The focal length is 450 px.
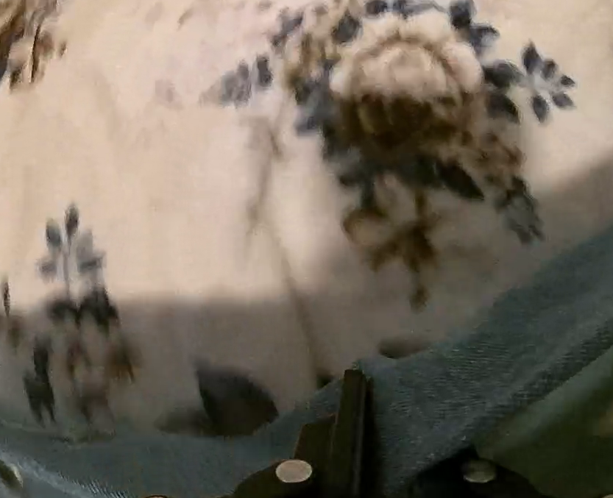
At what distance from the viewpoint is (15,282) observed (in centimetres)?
26.3

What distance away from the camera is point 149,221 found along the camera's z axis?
9.88 inches

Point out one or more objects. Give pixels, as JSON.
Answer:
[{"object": "blanket", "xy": [243, 118]}, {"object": "pants", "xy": [560, 324]}]

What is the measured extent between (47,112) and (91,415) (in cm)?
20.9

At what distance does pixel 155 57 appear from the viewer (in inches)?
10.59

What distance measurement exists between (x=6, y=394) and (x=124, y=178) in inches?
6.90

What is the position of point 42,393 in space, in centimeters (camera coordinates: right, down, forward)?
(-17.8, 9.1, 25.0)

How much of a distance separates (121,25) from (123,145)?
0.101m

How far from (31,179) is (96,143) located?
0.198ft

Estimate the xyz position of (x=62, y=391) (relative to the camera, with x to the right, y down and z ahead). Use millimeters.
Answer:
(-159, 88, 248)

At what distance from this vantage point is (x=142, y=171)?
257mm

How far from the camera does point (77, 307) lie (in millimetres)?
252

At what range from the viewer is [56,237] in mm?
262

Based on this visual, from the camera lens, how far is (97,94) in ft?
0.898

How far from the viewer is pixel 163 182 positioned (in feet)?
0.830
